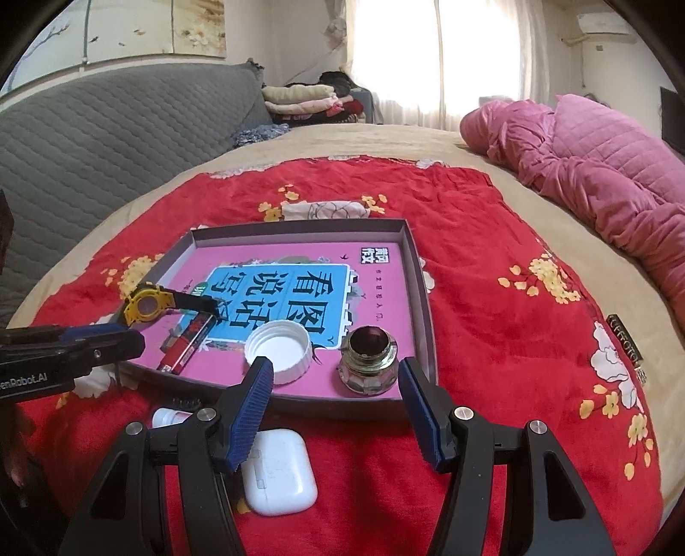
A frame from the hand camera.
How much further away from here is point [498, 377] than the white earbud case at pixel [278, 471]? Roughly is fine. Tell me briefly.
Roughly 4 cm.
I need the actual distance from point [507, 147] to the white earbud case at pixel [278, 471], not the on-screen one. Roughly is fine. Tell me briefly.
Looks like 93 cm.
At what distance from the camera does point [330, 310] appear? Roughly is fine. Answer in a sentence.
The camera is 23 cm from point [330, 310].
So which is further, point [205, 388] or point [391, 309]? Tell me briefly.
Point [391, 309], by depth.
depth check: point [507, 147] vs point [152, 321], which is farther
Answer in a sentence.
Point [507, 147] is deeper.
Can you tell how far point [391, 211] is from the camera? Roughly is fine. Answer in a sentence.
I'd estimate 41 cm.
Distance from point [391, 211] to point [391, 309]? Roughly is fine. Answer in a sentence.
It's about 23 cm.
